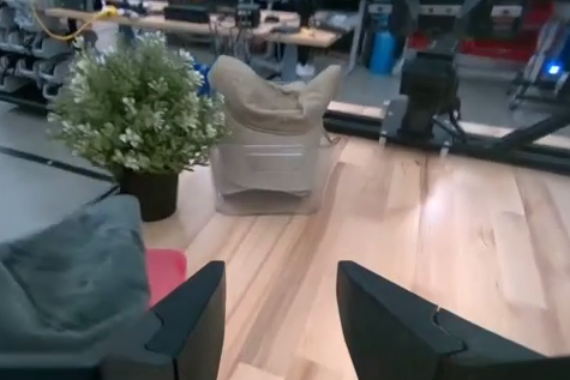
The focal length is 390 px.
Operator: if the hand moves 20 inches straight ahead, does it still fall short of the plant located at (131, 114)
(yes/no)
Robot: No.
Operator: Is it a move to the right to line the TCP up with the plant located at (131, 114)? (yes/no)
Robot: No.
